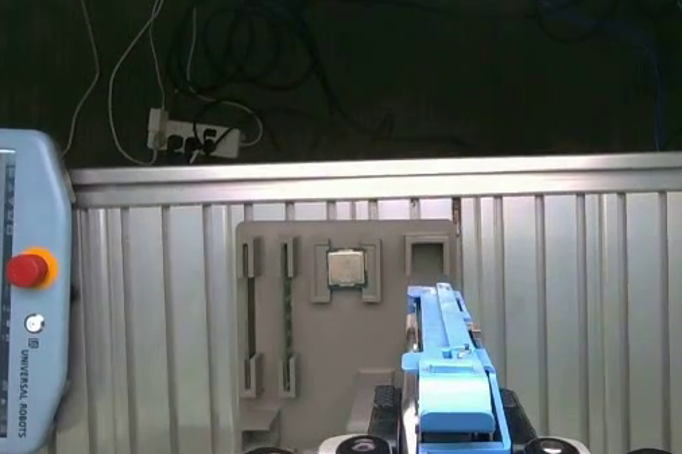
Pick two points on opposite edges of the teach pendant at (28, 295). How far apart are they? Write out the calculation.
Actual size ≈ 29.1 cm
Opposite edges: (28, 131), (28, 453)
Size in pixels = 453 − 131 = 322 px
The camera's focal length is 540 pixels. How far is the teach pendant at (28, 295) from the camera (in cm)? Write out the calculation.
Depth = focal length × actual size ÷ size in pixels = 540 × 29.1 ÷ 322 = 48.8 cm
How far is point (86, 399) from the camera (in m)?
0.512
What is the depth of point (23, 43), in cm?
134.8
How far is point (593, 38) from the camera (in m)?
1.344
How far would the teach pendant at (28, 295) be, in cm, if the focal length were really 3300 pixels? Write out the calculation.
Depth = focal length × actual size ÷ size in pixels = 3300 × 29.1 ÷ 322 = 298.2 cm
